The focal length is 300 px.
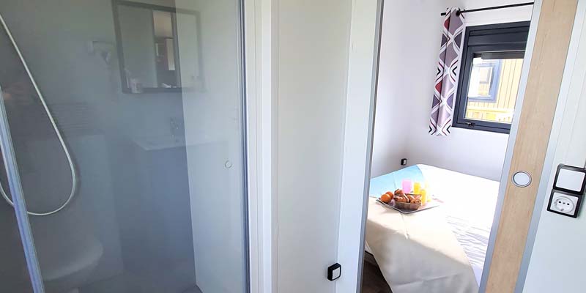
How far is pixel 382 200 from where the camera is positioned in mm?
2156

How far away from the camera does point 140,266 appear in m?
1.35

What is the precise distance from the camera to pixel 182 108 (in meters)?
1.34

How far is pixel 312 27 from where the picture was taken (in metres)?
1.31

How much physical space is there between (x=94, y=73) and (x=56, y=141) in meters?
0.28

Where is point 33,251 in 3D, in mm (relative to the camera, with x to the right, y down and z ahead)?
(-918, 371, 1052)

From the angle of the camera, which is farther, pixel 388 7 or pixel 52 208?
pixel 388 7

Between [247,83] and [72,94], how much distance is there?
649mm

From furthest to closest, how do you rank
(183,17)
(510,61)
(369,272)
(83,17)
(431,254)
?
(510,61) → (369,272) → (431,254) → (183,17) → (83,17)

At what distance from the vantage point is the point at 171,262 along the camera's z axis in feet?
4.78

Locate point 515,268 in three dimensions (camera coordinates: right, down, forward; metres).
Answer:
(0.82, 0.45, 1.10)

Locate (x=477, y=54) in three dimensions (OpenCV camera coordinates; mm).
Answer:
(2095, -1041, 3371)

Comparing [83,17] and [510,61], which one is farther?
[510,61]

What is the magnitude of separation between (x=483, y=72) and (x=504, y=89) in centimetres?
29

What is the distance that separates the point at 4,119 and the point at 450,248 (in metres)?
2.00

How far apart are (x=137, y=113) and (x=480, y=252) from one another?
6.07 feet

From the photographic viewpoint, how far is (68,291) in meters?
1.16

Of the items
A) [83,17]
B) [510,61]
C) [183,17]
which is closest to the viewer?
[83,17]

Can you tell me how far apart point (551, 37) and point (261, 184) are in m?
1.17

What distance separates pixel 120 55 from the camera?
115 cm

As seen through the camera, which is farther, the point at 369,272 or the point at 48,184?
the point at 369,272

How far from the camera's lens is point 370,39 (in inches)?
54.6

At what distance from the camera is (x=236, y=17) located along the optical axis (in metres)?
1.29
